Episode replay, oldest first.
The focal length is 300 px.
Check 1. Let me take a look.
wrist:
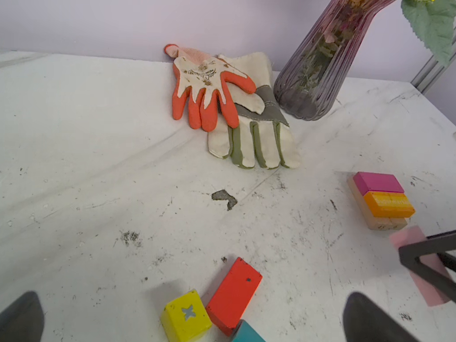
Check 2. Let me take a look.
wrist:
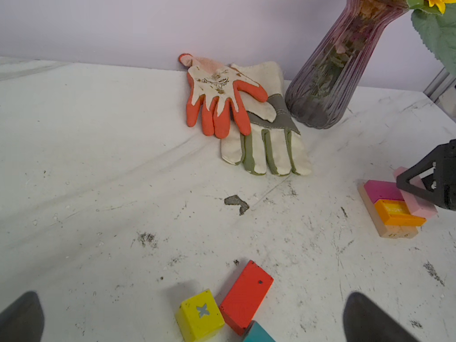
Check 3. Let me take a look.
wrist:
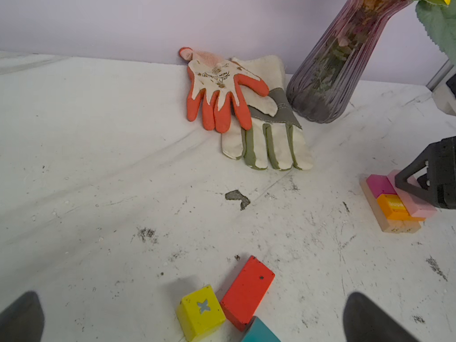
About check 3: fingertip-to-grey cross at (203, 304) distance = 178 mm
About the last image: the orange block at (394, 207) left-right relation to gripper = right
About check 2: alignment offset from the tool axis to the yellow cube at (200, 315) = right 5 mm / down 149 mm
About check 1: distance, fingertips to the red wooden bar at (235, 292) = 205 mm
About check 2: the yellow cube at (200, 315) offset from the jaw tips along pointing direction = 103 mm
